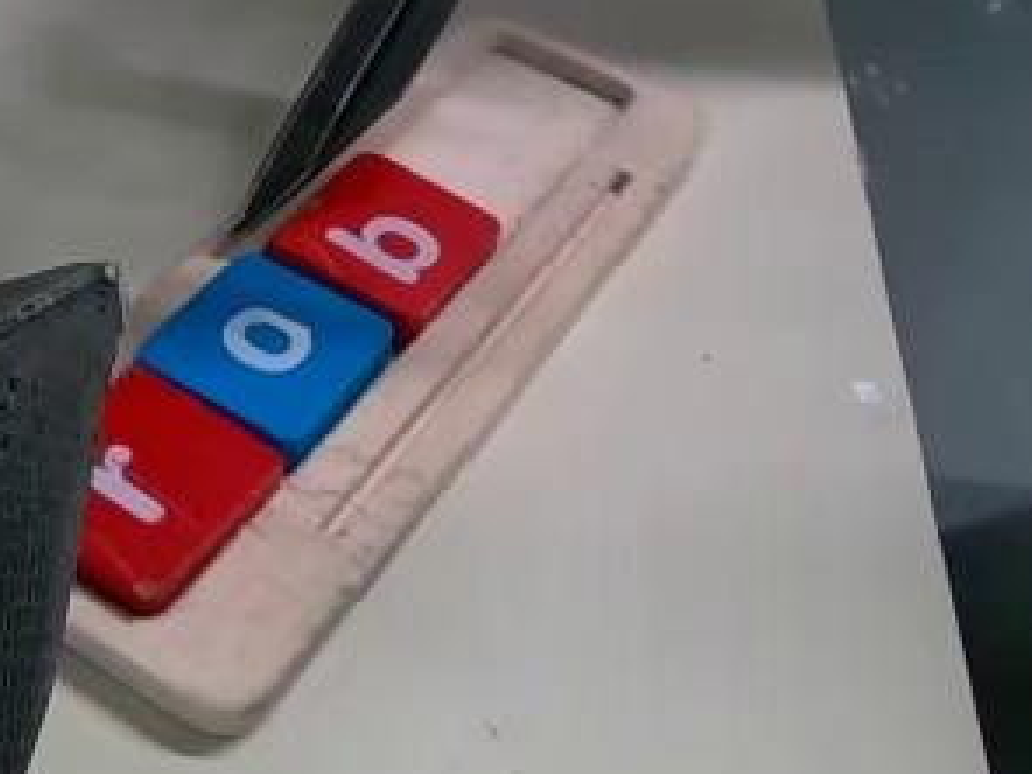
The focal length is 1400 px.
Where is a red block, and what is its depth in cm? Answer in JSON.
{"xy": [176, 474], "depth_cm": 21.5}
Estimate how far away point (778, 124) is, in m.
0.324
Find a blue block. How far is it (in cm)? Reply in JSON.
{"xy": [271, 348], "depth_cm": 23.6}
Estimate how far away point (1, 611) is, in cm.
7.9
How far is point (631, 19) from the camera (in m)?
0.347
